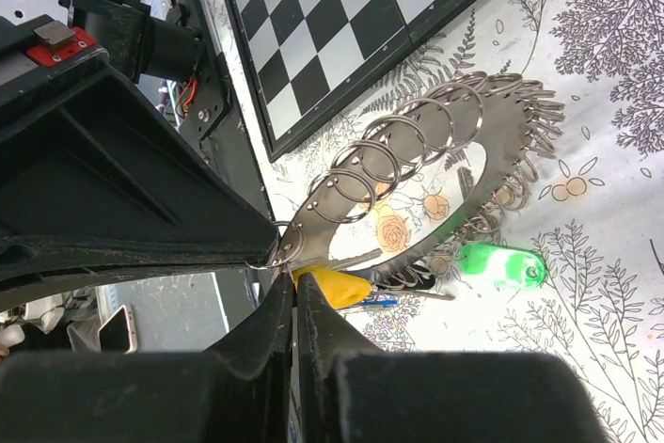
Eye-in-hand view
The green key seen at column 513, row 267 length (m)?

about 0.049 meters

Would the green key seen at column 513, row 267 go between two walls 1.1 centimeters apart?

no

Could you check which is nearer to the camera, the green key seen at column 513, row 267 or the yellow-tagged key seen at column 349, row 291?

the yellow-tagged key

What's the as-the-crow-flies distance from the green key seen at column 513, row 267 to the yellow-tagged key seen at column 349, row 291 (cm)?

about 11.8 centimeters

